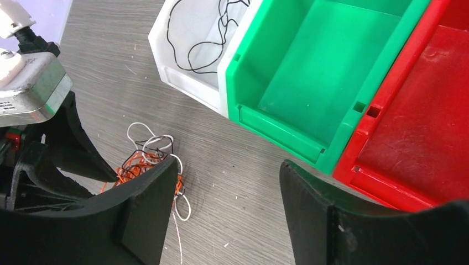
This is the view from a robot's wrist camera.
Which way do you shift the gripper sideways to widen the gap between it and the white plastic bin at (196, 15)?
a. left
b. right
b.
Suppose the gripper extends 9.6 cm forward. Do the fingertips end up beyond the point level with the green plastic bin at (319, 48)?
a. No
b. Yes
a.
To place the white plastic bin at (196, 15) at the green plastic bin at (319, 48), which direction across the image would it travel, left or right?
a. left
b. right
b.
